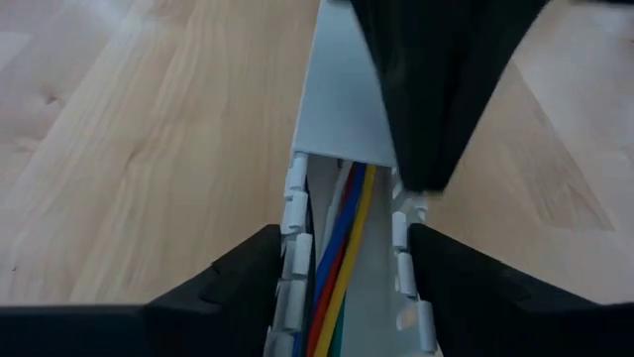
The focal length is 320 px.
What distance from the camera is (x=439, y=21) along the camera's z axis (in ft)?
0.27

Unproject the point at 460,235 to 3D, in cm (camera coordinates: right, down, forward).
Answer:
(6.8, 2.6, 15.6)

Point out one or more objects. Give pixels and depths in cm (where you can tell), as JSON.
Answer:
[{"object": "cables", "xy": [341, 247]}, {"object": "plain lid", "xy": [341, 99], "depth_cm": 12.5}]

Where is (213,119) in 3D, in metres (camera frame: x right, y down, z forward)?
(-0.059, -0.035, 0.180)

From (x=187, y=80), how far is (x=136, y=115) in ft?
0.13

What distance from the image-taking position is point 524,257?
152 millimetres

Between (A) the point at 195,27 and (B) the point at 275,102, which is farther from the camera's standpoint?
(A) the point at 195,27

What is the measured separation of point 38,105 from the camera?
168mm

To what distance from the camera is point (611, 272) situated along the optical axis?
0.15m

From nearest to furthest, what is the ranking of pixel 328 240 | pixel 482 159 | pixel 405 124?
1. pixel 405 124
2. pixel 328 240
3. pixel 482 159

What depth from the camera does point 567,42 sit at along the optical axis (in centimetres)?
30.3

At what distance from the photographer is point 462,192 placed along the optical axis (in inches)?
6.78

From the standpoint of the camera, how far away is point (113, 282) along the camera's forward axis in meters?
0.12

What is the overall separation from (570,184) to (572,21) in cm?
25.5

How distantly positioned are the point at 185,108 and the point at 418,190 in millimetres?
140

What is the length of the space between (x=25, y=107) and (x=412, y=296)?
20.9 centimetres

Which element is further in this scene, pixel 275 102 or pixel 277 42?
pixel 277 42

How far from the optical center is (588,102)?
0.799ft
